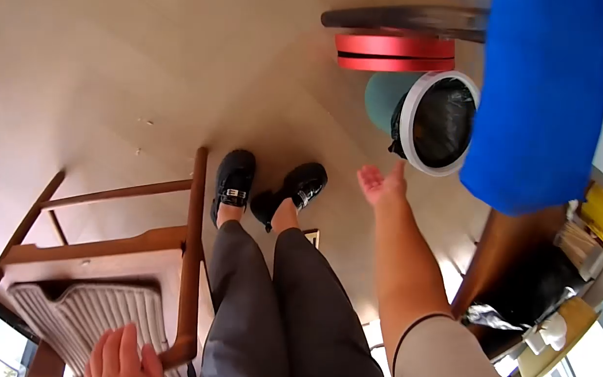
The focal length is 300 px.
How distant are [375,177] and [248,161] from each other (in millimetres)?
420

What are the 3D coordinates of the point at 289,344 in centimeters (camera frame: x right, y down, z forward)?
(-1.8, 32.0, 56.2)

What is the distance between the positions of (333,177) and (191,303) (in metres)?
0.860

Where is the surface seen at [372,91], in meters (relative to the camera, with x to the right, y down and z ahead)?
(0.235, -0.317, 0.929)

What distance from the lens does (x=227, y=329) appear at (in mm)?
506

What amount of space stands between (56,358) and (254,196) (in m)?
0.843

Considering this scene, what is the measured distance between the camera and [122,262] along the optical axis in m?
0.459

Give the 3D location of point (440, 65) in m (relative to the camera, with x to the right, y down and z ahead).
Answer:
(0.344, -0.307, 0.637)

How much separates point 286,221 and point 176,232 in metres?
0.454

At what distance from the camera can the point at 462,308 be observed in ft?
1.039

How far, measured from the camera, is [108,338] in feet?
0.867

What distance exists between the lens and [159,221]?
0.980 metres

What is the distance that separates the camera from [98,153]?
2.540 ft

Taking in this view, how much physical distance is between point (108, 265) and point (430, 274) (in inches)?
20.55

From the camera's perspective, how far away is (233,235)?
0.783 meters

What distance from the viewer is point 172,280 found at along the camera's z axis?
0.513m

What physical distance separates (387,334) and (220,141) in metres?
0.787

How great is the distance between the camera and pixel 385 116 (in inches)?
38.27
